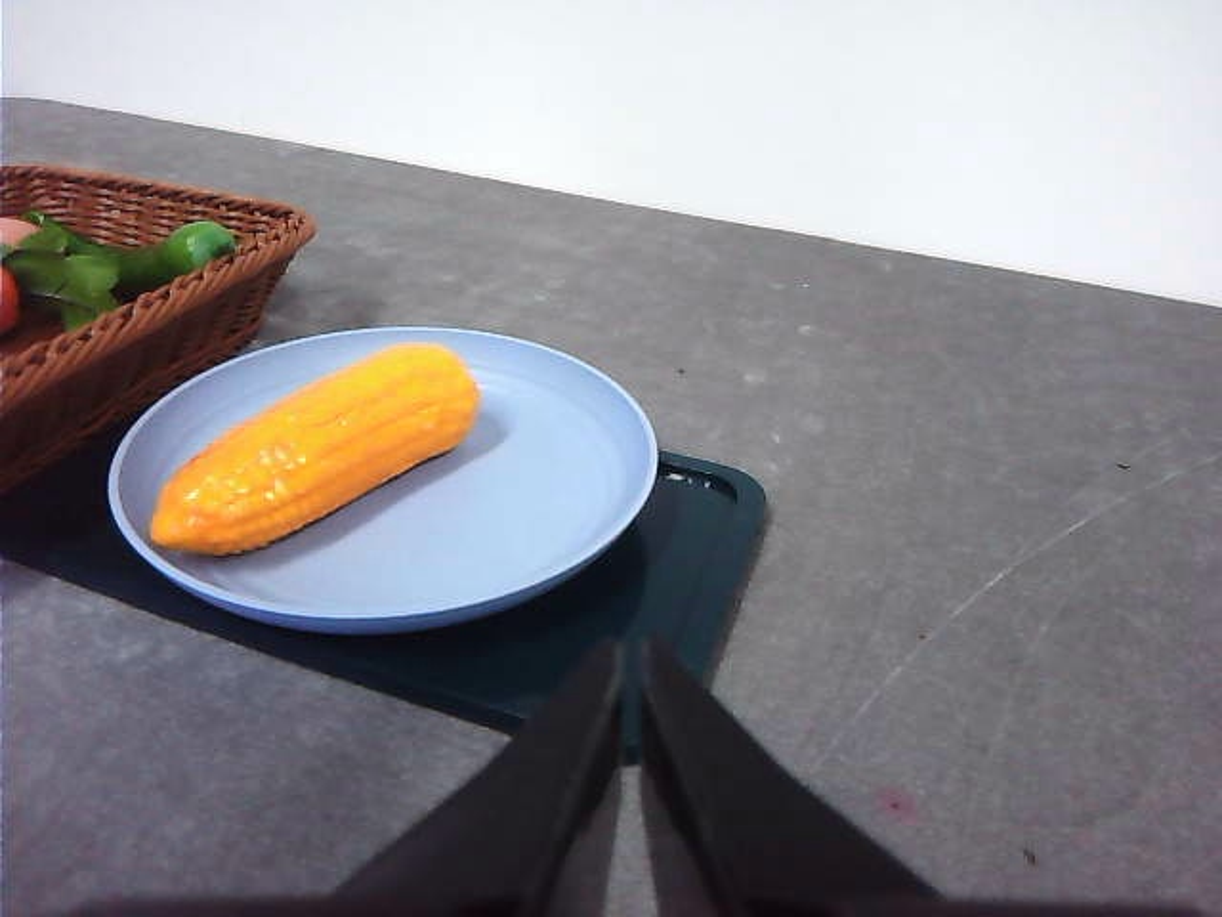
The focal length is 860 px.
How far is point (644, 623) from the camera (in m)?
0.30
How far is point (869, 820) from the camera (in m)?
0.24
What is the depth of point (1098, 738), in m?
0.28
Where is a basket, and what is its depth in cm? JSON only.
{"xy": [79, 381], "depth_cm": 32.8}
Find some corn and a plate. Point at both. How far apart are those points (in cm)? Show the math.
Corn: at (396, 409), depth: about 33.0 cm
Plate: at (489, 524), depth: about 33.3 cm
Difference in the image plane: about 5.7 cm
Depth difference = 33.3 - 33.0 = 0.3 cm
Distance = sqrt(difference in the image plane^2 + depth difference^2) = sqrt(5.7^2 + 0.3^2) = 5.7 cm
